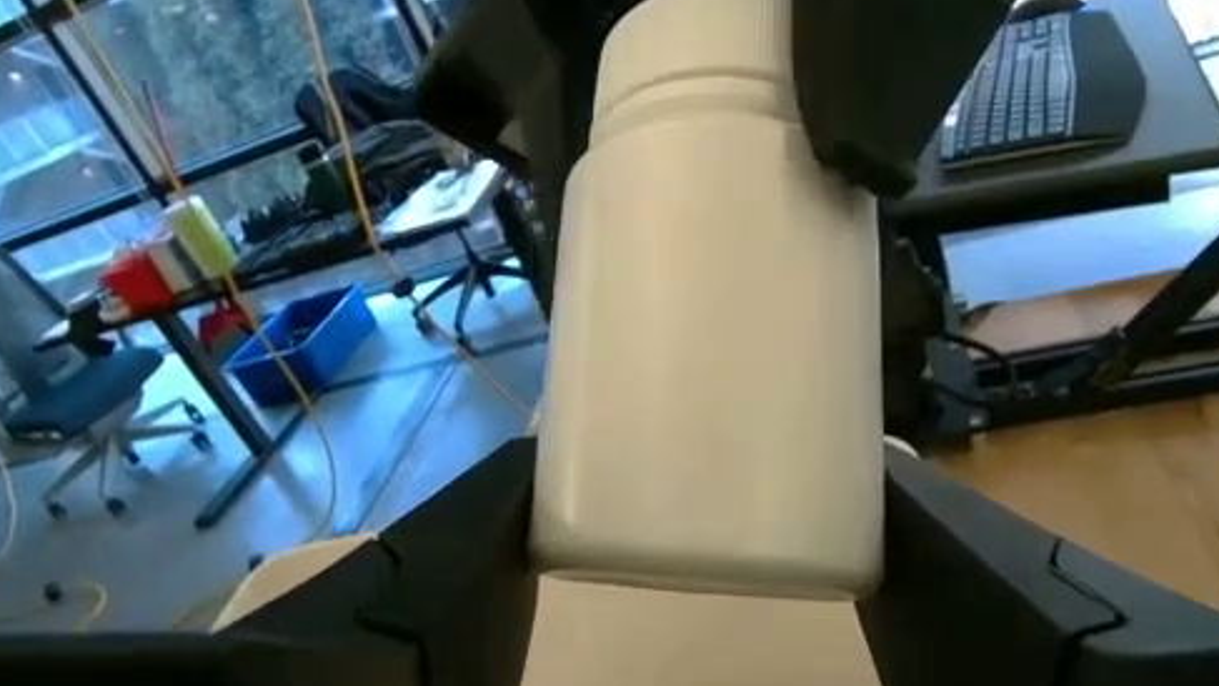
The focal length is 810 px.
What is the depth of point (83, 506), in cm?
314.3
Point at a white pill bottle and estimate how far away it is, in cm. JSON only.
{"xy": [709, 471], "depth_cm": 8.4}
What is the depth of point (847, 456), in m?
0.09
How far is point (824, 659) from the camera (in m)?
0.43
